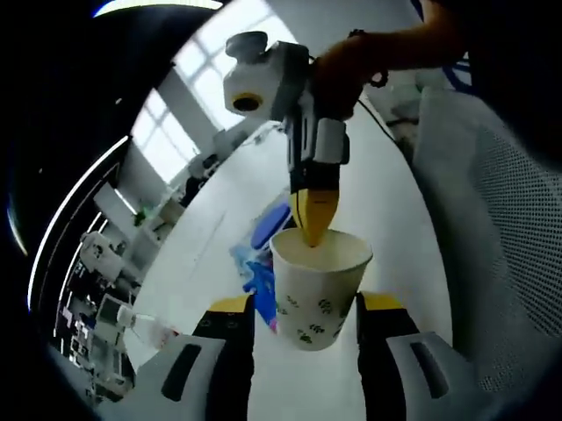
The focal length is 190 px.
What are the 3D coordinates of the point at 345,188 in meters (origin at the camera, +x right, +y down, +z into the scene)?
(0.093, -0.058, 0.373)

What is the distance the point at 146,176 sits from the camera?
11.463 feet

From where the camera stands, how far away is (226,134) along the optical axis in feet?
6.455

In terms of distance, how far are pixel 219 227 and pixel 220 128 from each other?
2.663 m

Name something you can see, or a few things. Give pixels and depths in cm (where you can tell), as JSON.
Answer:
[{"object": "blue packet", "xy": [261, 279], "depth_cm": 28.6}, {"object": "pouch", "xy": [270, 226], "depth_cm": 35.6}, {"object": "bottle", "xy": [151, 329]}, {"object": "paper cup", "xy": [318, 295], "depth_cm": 9.1}]

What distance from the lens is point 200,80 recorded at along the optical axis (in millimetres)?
1955

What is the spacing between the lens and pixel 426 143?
0.242 meters

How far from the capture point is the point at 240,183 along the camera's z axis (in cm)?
74.9

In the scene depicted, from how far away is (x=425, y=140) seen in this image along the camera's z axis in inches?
9.56

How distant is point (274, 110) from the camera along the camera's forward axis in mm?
149

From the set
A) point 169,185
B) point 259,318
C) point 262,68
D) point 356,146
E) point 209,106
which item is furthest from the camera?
point 169,185

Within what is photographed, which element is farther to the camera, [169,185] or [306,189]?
[169,185]

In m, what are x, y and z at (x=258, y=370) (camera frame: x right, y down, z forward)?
(-0.058, 0.216, 0.191)

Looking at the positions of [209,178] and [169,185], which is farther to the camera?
[169,185]

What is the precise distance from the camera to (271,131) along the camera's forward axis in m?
1.239

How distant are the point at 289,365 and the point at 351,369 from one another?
0.081 meters

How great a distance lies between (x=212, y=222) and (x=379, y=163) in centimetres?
57.4

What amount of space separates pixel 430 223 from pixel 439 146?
11.8 centimetres
